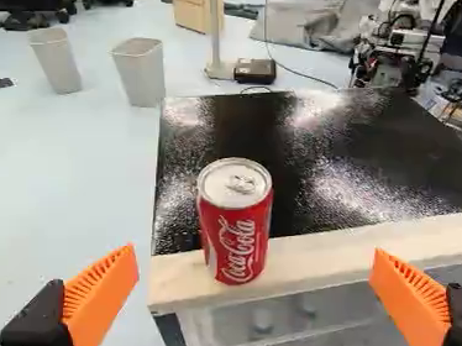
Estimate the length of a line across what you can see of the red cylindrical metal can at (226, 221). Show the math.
Physical size ≈ 5.8 cm
Endpoints: (199, 221), (269, 221)
Size in the image = 269 − 199 = 70 px
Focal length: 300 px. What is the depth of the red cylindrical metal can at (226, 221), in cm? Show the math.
Distance from the camera = focal length × physical size / size in the image = 300 × 5.8 / 70 = 24.9 cm
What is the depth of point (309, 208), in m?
0.351
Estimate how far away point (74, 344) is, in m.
0.117
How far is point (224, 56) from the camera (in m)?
2.951
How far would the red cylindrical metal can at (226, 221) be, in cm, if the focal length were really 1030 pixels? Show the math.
Distance from the camera = focal length × physical size / size in the image = 1030 × 5.8 / 70 = 85.3 cm
